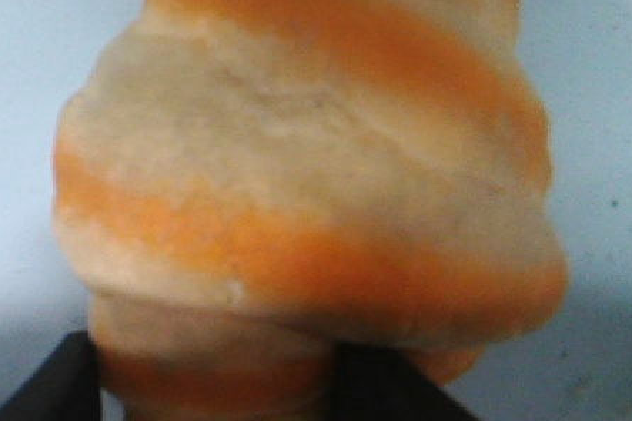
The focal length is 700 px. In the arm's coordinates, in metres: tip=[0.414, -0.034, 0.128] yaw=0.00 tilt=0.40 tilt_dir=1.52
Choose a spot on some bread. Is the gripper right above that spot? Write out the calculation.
Bread: pixel (303, 164)
Spot straight below the gripper: (225, 378)
Gap right in the picture ≈ 0.010 m
Gap up in the picture ≈ 0.033 m
Picture right, in the arm's axes = (cos(yaw), sin(yaw)) = (cos(0.00), sin(0.00)) = (1.000, 0.000)
Picture up, in the arm's axes = (-sin(yaw), cos(yaw)) = (0.000, 1.000)
Move = gap right × picture right + gap up × picture up = 0.010 × (1.000, 0.000) + 0.033 × (0.000, 1.000) = (0.010, 0.033) m
Goal = tip + move = (0.414, -0.034) + (0.010, 0.033) = (0.424, -0.001) m
Length of the move = √(0.010² + 0.033²) = 0.034 m
Lined up (within 0.02 m)? 0.034 ≥ 0.02, so no
